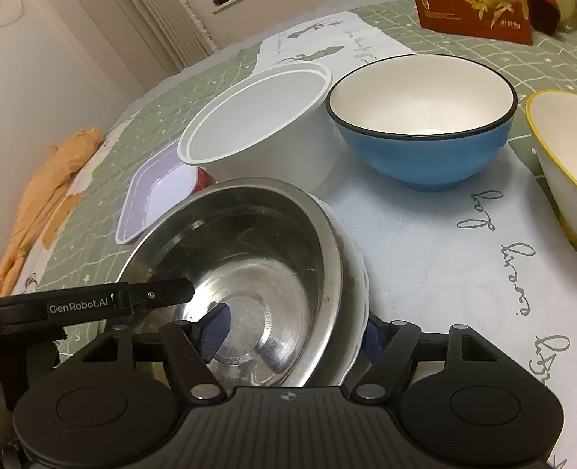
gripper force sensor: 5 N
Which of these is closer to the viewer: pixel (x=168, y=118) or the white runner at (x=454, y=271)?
the white runner at (x=454, y=271)
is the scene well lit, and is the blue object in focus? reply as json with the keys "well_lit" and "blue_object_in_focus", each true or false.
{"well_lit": true, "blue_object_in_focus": true}
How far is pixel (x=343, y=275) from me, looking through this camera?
about 10.6cm
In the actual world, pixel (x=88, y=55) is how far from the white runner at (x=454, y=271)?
about 196.0cm
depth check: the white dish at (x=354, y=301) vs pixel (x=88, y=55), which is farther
pixel (x=88, y=55)
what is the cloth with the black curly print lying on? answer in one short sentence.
it's lying on a green patterned tablecloth.
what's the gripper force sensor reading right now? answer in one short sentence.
the gripper force sensor reads 5 N.
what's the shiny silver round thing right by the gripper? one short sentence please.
it's a metal bowl.
